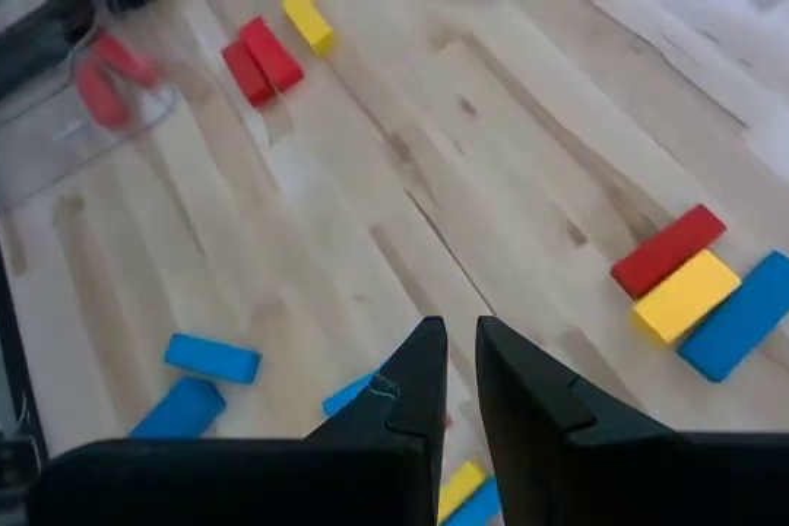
The gripper is lined up with the blue rectangular block at (219, 360) once it moves seventeen centimetres left and fourteen centimetres down.
To be in line with the red block at (694, 231), the fingertips should slide seventeen centimetres right.
The separation between the fingertips and the yellow block at (700, 284) measures twenty-four centimetres.
The approach-axis offset between the TCP and the red block at (694, 231) is twenty-one centimetres.
Judging by eye, the blue rectangular block at (219, 360) is thirty-six centimetres from the camera.
